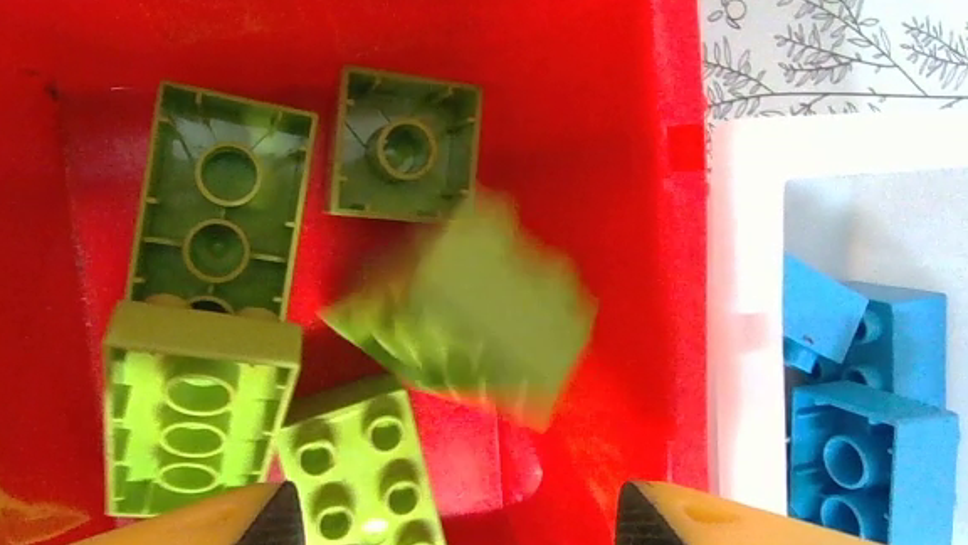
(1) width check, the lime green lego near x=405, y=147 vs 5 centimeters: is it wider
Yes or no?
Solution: no
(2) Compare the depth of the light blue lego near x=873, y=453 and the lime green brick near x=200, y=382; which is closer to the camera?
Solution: the lime green brick
